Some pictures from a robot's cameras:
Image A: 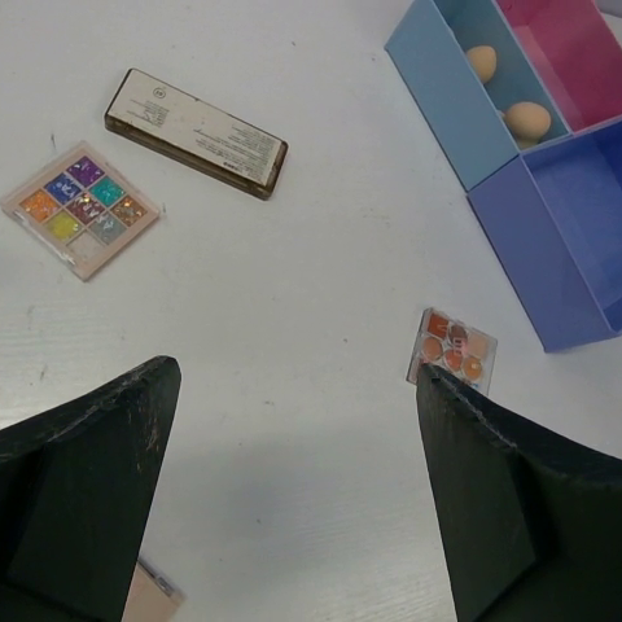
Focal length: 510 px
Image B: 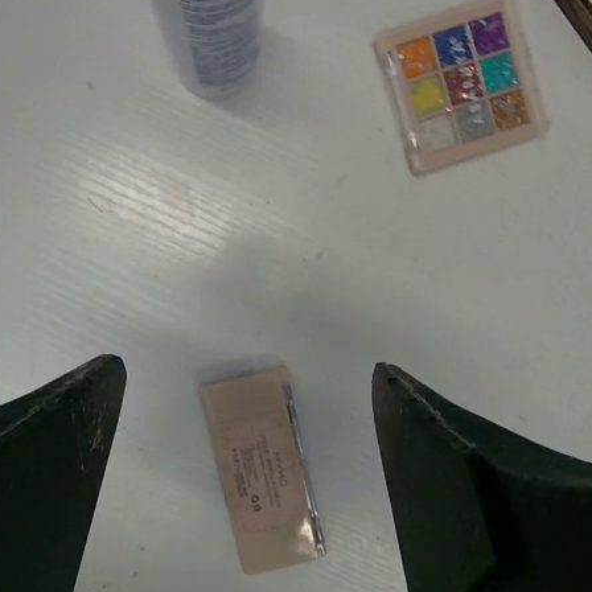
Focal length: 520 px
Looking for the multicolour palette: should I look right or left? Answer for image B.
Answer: right
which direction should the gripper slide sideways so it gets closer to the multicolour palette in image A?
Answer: left
